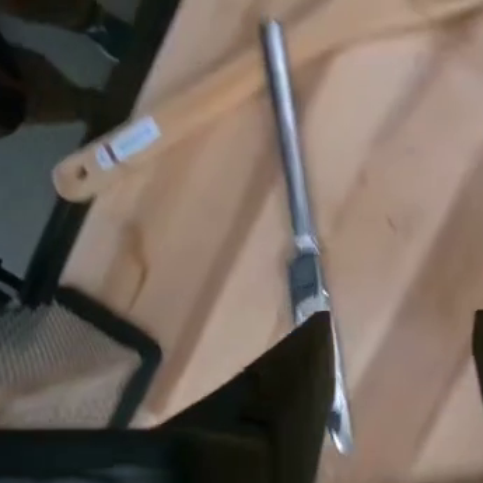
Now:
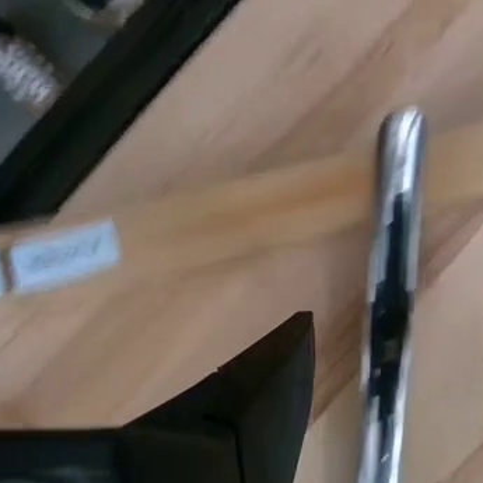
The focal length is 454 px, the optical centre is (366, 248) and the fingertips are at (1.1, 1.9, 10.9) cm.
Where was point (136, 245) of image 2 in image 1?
[166, 123]
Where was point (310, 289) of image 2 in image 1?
[251, 130]
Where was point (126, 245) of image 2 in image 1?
[161, 125]
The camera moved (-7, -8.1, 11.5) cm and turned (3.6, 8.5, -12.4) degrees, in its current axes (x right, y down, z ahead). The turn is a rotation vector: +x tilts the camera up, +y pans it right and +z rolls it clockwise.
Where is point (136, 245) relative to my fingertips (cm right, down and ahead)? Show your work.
Same point in image 1: (166, 123)
Lens distortion: small
Without the rotation = (166, 123) rotated by (-3.6, -8.5, 12.4) degrees = (116, 95)
Parallax in y = 95 − 245 = -150 px
Pixels from centre = 95 − 248 = -153 px
Depth = (focal length × move down − pixels from centre × move ahead) / parallax = (454 × (-8.1) − (-153) × 11.5) / (-150) = (-3677.4 − (-1759.5)) / (-150) = -1917.9 / (-150) = 12.8 cm
Right of the camera = (x − centre x) × depth / focal length = (136 − 366) × 12.8 / 454 = -6.5 cm
Down from the camera = (y − centre y) × depth / focal length = (245 − 248) × 12.8 / 454 = -0.1 cm
Offset = (right, down, depth) − fingertips = (-6.5, -0.1, 12.8) − (1.1, 1.9, 10.9) = (-7.6, -2.0, 1.9) cm
Would closing now pinch that exact spot? no
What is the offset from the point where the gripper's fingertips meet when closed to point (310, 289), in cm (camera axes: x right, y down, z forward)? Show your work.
Same point in image 1: (251, 130)
Lens distortion: small
Without the rotation = (251, 130) rotated by (-3.6, -8.5, 12.4) degrees = (206, 125)
Parallax in y = 125 − 289 = -164 px
Pixels from centre = 125 − 248 = -123 px
Depth = (focal length × move down − pixels from centre × move ahead) / parallax = (454 × (-8.1) − (-123) × 11.5) / (-164) = (-3677.4 − (-1414.5)) / (-164) = -2262.9 / (-164) = 13.8 cm
Right of the camera = (x − centre x) × depth / focal length = (310 − 366) × 13.8 / 454 = -1.7 cm
Down from the camera = (y − centre y) × depth / focal length = (289 − 248) × 13.8 / 454 = 1.2 cm
Offset = (right, down, depth) − fingertips = (-1.7, 1.2, 13.8) − (1.1, 1.9, 10.9) = (-2.8, -0.7, 2.9) cm
Would closing now pinch that exact spot? no
